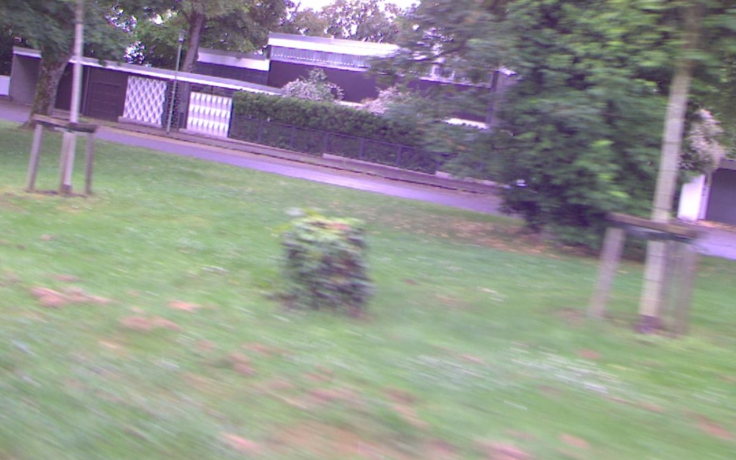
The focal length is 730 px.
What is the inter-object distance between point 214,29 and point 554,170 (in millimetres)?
43030

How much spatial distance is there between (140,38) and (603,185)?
4518 cm

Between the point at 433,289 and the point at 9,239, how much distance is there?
4237 mm

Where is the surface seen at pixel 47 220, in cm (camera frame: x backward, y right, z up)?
(-877, -366, 12)

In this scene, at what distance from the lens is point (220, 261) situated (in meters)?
7.72

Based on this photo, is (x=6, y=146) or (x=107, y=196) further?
(x=6, y=146)

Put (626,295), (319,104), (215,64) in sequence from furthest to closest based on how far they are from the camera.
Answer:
1. (215,64)
2. (319,104)
3. (626,295)

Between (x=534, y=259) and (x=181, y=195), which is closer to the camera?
(x=534, y=259)

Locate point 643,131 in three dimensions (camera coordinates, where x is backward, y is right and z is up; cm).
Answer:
(-1138, 450, 153)

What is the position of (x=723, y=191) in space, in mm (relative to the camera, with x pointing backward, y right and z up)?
(-27298, 13968, 1443)

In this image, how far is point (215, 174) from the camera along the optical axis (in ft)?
60.1

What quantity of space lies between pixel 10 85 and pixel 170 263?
155 ft

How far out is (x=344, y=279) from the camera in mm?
6153

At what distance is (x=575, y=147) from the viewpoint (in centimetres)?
1134

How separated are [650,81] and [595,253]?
305 cm

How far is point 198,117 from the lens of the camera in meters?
39.8

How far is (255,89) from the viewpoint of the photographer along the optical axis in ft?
129

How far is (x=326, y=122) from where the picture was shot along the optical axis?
115 feet

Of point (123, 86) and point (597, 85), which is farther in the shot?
point (123, 86)

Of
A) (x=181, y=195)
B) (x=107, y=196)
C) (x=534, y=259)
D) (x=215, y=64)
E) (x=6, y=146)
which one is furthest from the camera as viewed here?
(x=215, y=64)

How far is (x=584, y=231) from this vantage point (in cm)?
1134

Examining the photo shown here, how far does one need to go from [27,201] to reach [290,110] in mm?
26745

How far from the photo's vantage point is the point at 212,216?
1110cm
